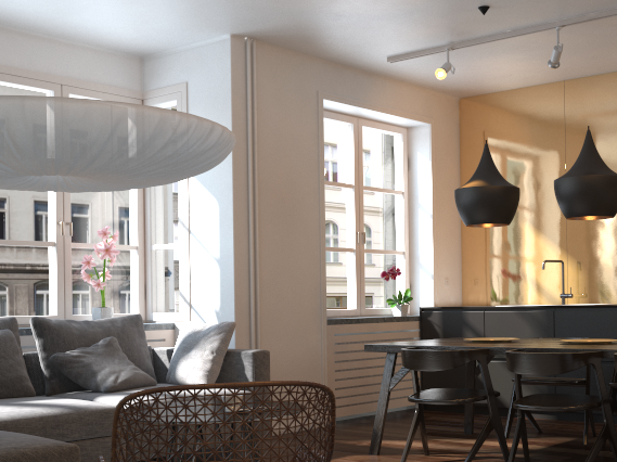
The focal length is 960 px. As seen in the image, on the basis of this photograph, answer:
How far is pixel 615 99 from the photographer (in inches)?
307

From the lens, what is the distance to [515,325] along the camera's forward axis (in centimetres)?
751

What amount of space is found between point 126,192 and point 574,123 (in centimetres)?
4919

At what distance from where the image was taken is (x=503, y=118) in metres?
8.50

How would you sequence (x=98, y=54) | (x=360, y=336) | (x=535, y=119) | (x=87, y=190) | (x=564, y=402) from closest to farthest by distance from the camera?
(x=87, y=190), (x=564, y=402), (x=98, y=54), (x=360, y=336), (x=535, y=119)

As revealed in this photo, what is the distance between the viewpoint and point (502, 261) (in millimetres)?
8424

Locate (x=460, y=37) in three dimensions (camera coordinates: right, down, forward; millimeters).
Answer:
(1070, -1356, 6796)

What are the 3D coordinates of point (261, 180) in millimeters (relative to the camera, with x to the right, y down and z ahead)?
(-326, -353, 6854)

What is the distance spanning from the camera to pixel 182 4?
6.07 meters

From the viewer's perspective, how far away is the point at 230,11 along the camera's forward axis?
20.4ft

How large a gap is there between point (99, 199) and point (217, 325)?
50.3 meters

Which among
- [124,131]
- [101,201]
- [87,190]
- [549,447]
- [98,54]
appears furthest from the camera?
[101,201]

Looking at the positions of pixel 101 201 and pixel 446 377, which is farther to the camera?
pixel 101 201

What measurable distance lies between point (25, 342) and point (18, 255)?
49.2m

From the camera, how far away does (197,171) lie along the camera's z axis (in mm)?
4072

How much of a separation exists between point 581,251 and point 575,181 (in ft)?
8.75

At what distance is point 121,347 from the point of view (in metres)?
6.15

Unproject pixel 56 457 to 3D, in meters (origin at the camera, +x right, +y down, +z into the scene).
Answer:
(-0.97, 0.87, 3.69)

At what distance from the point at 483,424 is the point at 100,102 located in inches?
183

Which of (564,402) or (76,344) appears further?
(76,344)

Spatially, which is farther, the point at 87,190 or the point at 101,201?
the point at 101,201

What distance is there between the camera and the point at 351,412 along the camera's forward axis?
24.3 feet

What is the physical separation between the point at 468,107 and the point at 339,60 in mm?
1805
